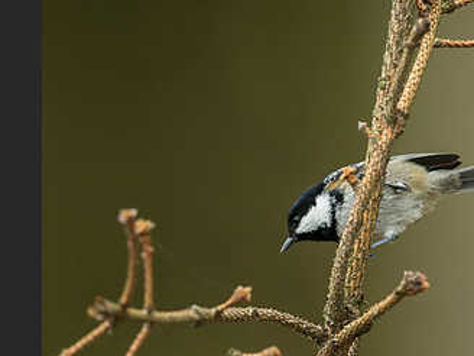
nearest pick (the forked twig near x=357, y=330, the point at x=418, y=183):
The forked twig near x=357, y=330.
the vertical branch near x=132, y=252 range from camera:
19.1 inches.
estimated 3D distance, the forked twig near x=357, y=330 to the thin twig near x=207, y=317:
3.1 inches.
